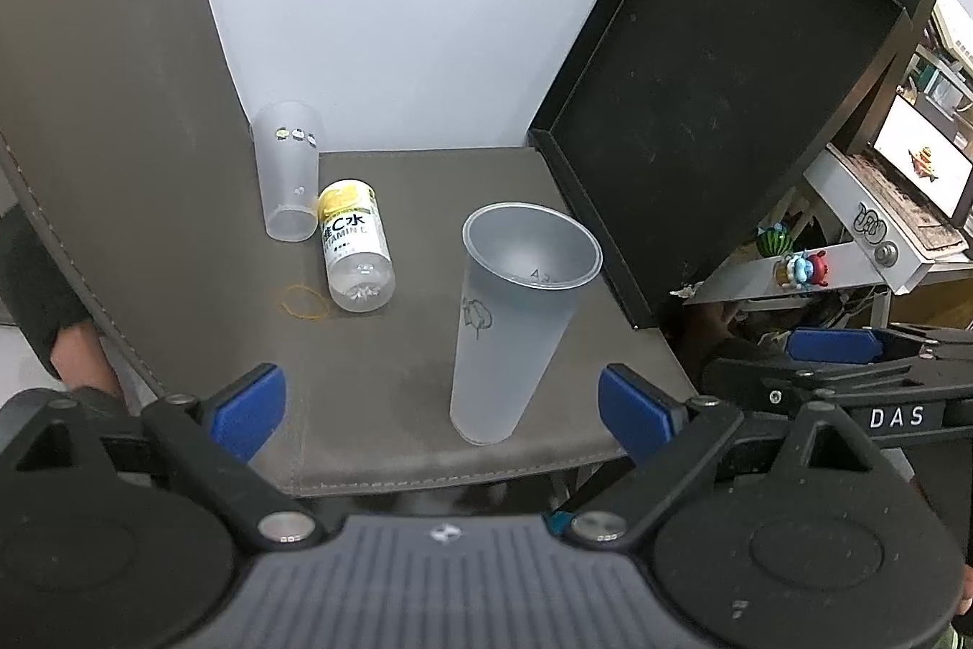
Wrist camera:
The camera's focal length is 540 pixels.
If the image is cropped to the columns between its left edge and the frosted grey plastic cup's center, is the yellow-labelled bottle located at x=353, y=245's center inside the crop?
yes
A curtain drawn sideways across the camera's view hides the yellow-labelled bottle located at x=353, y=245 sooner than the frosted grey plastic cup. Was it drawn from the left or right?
left
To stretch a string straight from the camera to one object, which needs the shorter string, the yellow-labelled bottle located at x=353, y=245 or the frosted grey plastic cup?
the frosted grey plastic cup
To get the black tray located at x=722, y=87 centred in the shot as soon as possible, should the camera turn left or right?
right
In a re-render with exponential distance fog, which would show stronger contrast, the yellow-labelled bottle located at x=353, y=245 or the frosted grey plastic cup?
the frosted grey plastic cup
